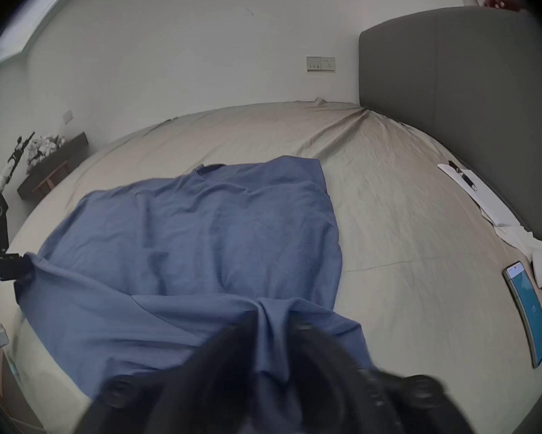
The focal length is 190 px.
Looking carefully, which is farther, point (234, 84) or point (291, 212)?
point (234, 84)

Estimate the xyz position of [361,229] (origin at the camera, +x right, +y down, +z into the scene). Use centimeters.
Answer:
(10.7, 1.4, 21.0)

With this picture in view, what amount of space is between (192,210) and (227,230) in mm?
80

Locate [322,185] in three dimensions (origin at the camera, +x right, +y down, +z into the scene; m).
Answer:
(0.071, -0.044, 0.257)

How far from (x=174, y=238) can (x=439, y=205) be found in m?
0.39

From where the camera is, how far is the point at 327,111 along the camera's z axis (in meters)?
0.75

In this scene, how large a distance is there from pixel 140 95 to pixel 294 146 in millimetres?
1352

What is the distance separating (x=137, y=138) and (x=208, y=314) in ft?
3.94

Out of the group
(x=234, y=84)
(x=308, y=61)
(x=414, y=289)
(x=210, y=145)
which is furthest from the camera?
(x=234, y=84)

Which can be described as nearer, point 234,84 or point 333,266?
point 333,266

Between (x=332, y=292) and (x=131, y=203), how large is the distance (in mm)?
373

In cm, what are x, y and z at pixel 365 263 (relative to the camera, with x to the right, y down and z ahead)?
(9.6, 4.6, 17.4)

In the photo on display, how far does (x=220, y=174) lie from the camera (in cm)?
31.0

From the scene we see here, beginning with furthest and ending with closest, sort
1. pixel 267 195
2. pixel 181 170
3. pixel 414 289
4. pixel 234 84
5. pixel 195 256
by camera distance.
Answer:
pixel 234 84, pixel 181 170, pixel 267 195, pixel 195 256, pixel 414 289

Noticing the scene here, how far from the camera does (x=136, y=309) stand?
0.13 m

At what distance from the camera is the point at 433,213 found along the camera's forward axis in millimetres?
216

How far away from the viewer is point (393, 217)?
0.22 meters

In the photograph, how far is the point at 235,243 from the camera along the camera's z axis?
7.94 inches

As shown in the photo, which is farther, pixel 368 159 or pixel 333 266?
pixel 368 159

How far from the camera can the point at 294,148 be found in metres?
0.41

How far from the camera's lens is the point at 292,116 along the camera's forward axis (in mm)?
695

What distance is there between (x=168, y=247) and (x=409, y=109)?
869 millimetres

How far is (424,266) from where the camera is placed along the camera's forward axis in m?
0.16
